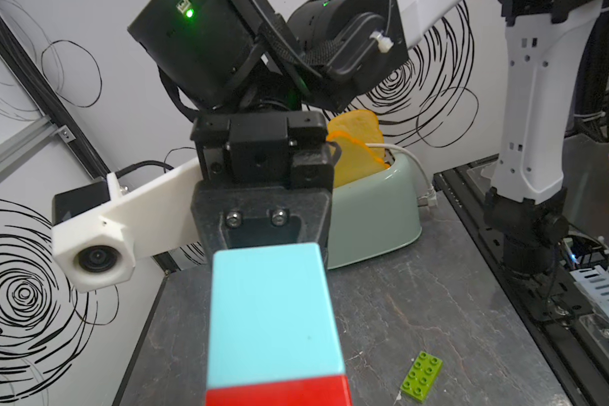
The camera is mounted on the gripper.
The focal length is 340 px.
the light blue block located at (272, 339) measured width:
31 mm
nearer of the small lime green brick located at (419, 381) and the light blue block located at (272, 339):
the light blue block
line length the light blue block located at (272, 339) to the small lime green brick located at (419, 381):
448 mm
